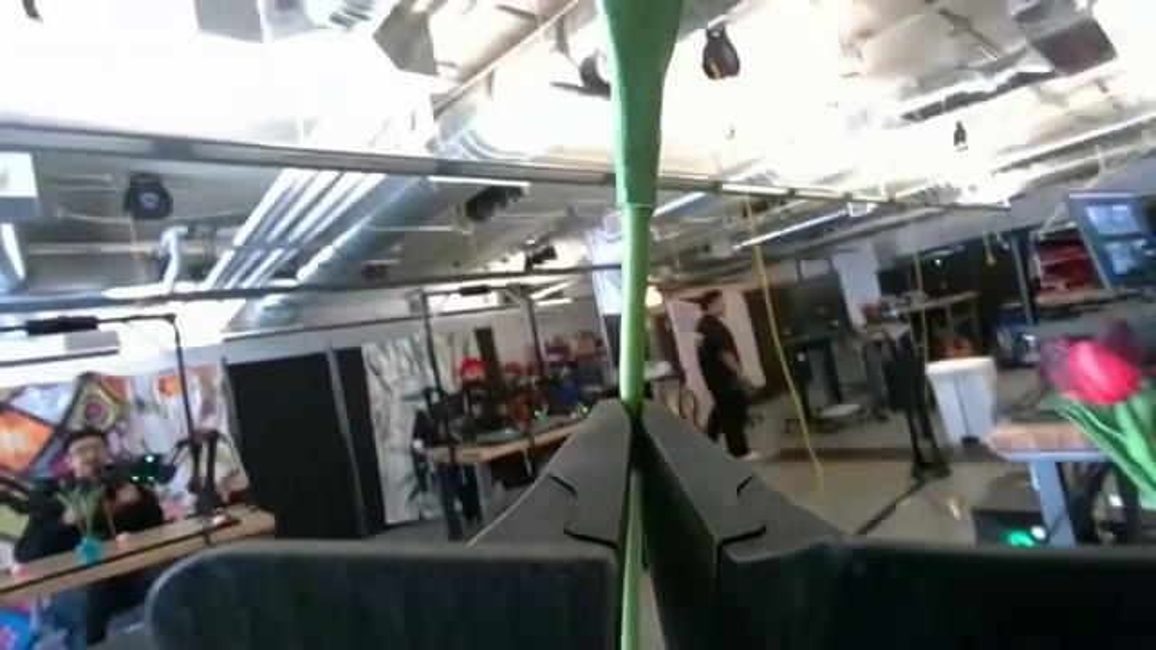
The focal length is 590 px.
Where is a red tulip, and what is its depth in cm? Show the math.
Location: (1106, 378)
Edge pixels: (1095, 402), (1108, 351)
Size in the image = √((1108 - 1095)² + (402 - 351)²) = 53 px
Physical size ≈ 3.8 cm
Depth = focal length × physical size / size in the image = 590 × 3.8 / 53 = 42.3 cm
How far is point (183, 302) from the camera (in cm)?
465.5
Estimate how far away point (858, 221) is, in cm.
539.7
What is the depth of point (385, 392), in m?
5.373
